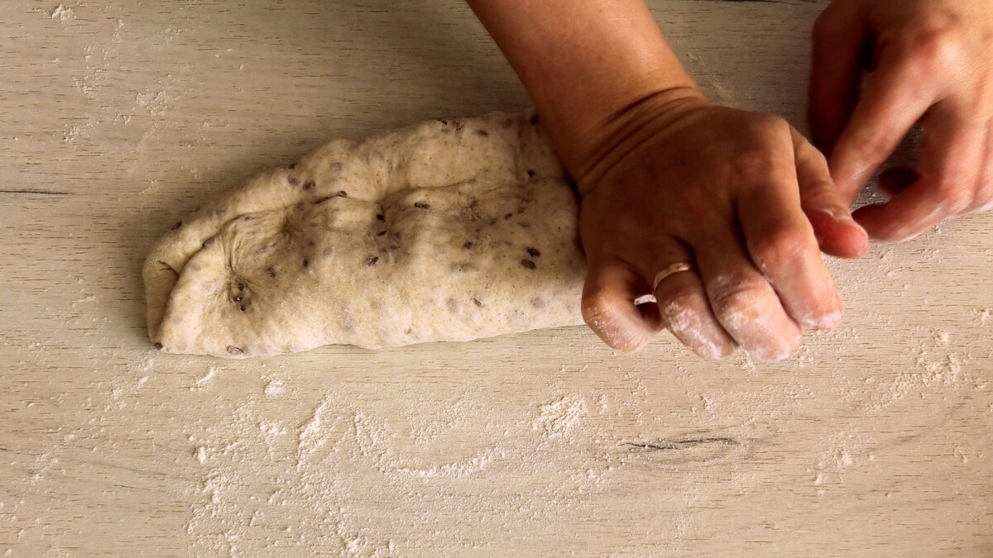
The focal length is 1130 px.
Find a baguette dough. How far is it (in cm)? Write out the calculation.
Location: (378, 247)
Edge pixels: (146, 292), (575, 208)
Span in the image = √((575 − 146)² + (292 − 208)²) = 437 px
Physical span ≈ 22.0 cm
Depth = focal length × physical span ÷ span in the image = 1130 × 22.0 ÷ 437 = 56.9 cm
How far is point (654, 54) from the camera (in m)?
0.57
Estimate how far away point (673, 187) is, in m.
0.52
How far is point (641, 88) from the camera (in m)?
0.57
